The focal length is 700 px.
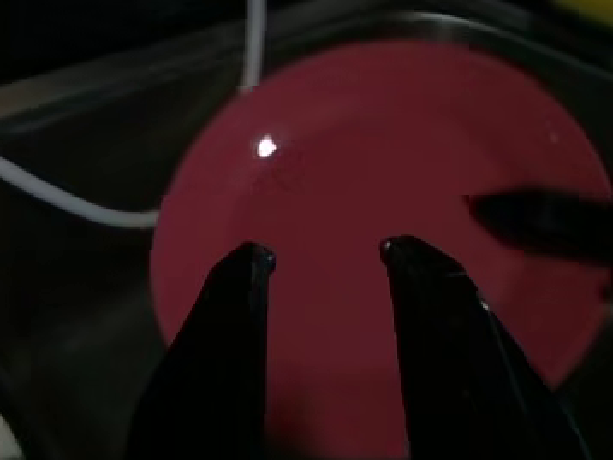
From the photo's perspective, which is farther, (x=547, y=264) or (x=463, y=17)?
(x=463, y=17)

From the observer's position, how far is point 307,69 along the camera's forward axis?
1.161 feet

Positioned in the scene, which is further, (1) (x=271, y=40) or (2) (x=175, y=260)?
(1) (x=271, y=40)

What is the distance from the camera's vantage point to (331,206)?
1.078 ft

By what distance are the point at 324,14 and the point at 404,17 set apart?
0.275ft

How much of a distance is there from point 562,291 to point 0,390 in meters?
0.21

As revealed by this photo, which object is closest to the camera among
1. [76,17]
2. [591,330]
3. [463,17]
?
[591,330]

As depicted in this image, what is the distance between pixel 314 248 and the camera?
0.32 metres

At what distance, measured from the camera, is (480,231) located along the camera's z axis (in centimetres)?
30.5

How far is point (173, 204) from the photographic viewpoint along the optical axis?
1.105 ft

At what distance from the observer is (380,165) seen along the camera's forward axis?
333 mm

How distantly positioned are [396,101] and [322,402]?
154 mm

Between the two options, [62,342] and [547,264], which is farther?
[62,342]

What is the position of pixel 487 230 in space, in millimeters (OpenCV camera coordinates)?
(77, -1, 305)

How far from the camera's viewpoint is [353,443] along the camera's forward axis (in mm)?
254

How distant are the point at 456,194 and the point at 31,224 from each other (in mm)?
249

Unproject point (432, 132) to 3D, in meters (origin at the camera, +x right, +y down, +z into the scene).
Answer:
(0.059, -0.047, 0.332)

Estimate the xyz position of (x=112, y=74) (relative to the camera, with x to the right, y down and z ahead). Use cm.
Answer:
(-12.7, -10.2, 44.1)

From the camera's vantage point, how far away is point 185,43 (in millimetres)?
474

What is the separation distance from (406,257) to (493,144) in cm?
23.3

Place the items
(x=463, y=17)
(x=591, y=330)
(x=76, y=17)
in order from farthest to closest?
(x=463, y=17) → (x=76, y=17) → (x=591, y=330)

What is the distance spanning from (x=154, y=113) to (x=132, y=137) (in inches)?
0.91

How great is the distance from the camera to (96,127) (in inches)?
17.24
